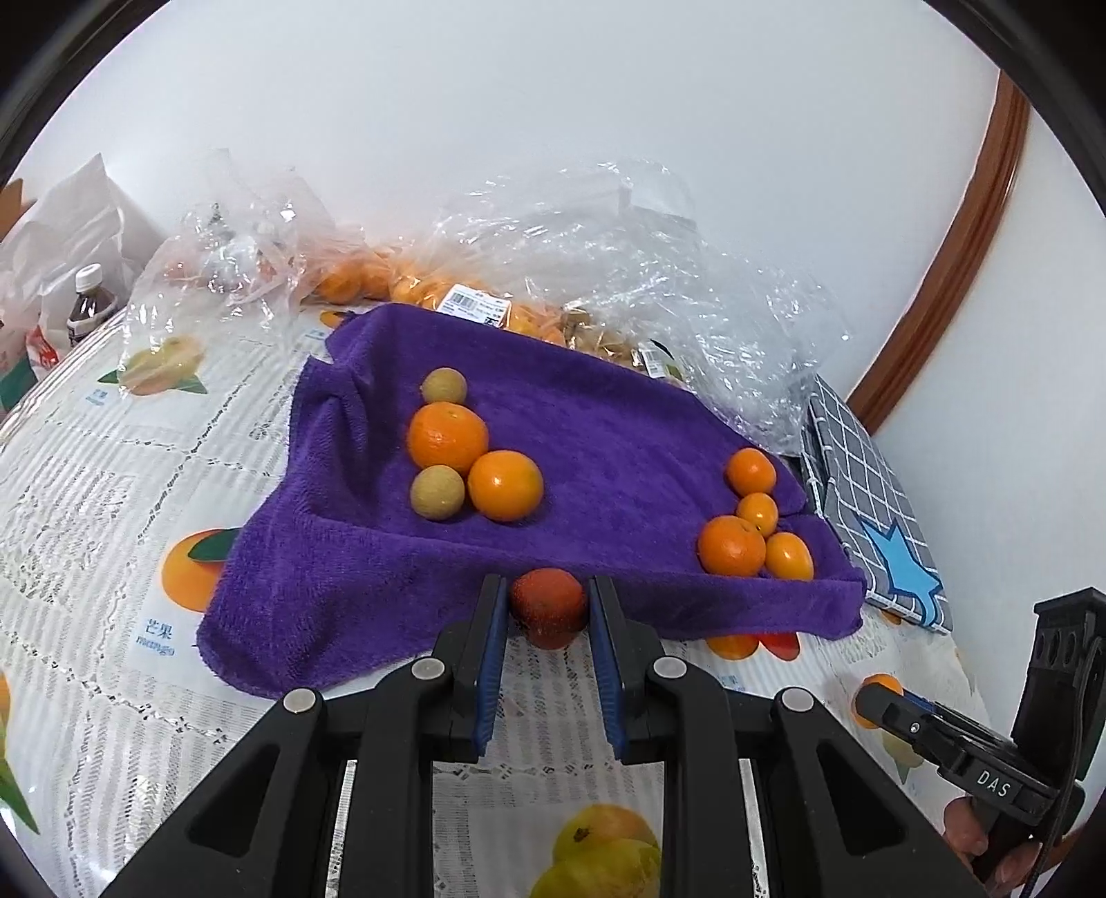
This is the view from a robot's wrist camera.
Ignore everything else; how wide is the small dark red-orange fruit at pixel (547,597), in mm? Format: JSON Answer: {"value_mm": 21}
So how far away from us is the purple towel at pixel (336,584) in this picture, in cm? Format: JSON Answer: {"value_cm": 11.6}
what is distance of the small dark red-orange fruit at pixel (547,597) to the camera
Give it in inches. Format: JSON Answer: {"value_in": 4.5}
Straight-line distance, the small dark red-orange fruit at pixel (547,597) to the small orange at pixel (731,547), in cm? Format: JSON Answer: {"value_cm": 14.4}
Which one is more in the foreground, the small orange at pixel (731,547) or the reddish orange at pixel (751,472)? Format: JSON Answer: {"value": "small orange"}
